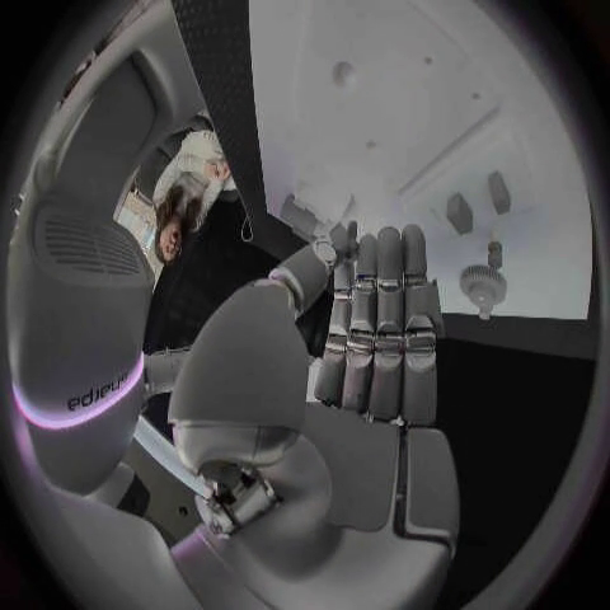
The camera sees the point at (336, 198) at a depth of 17.8 centimetres.
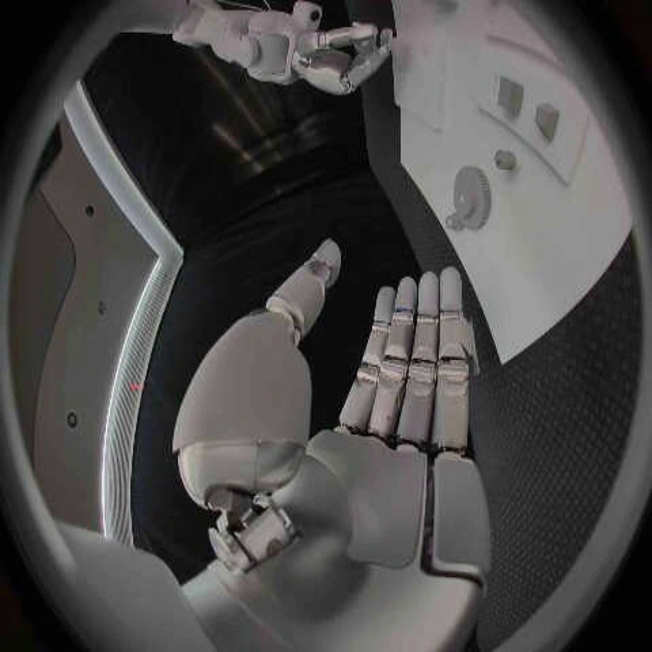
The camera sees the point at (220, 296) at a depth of 119.7 centimetres.
